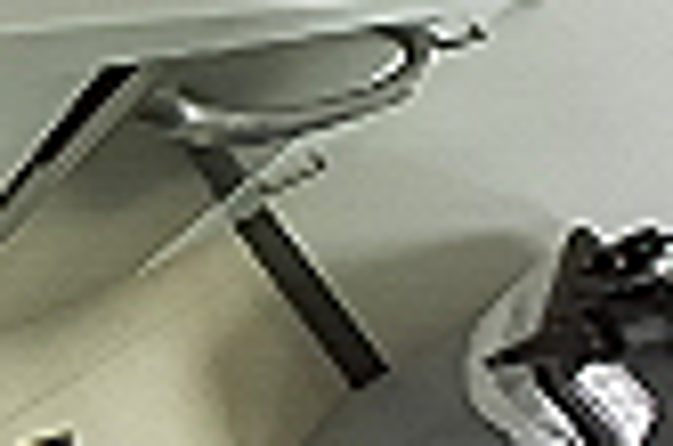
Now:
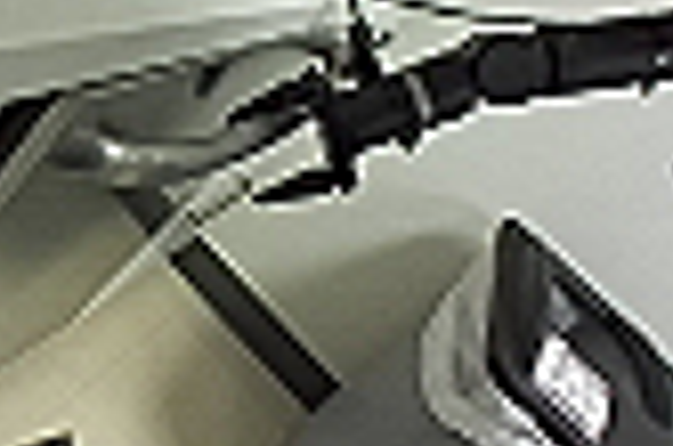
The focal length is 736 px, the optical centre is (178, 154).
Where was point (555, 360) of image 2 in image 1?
[603, 371]
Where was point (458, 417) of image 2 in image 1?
[496, 411]
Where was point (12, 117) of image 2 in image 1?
[109, 80]
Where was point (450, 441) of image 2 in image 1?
[485, 432]
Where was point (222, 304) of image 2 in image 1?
[281, 274]
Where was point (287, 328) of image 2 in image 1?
[343, 306]
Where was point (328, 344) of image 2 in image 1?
[381, 326]
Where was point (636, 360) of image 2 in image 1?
out of view
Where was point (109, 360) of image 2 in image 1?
[168, 313]
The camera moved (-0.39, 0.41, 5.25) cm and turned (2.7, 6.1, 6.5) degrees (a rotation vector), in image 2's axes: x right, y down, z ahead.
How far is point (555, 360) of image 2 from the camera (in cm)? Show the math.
Same point in image 1: (603, 371)
Lens distortion: small
Corrected for the turn = (603, 371) rotated by (-2.7, -6.1, -6.5) degrees = (531, 353)
Disparity in x = 531 - 555 = -24 px
Pixels from centre = 531 - 178 = 353 px
Depth = (focal length * move right - pixels from centre * move ahead) / disparity = (736 * (-0.39) - 353 * 5.25) / (-24) = (-287.04 - 1853.25) / (-24) = -2140.29 / (-24) = 89.2 cm
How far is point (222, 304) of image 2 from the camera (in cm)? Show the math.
Same point in image 1: (281, 274)
Lens distortion: small
Corrected for the turn = (281, 274) rotated by (-2.7, -6.1, -6.5) degrees = (217, 300)
Disparity in x = 217 - 222 = -5 px, too small to triangulate
Estimated depth ≈ 167.3 cm
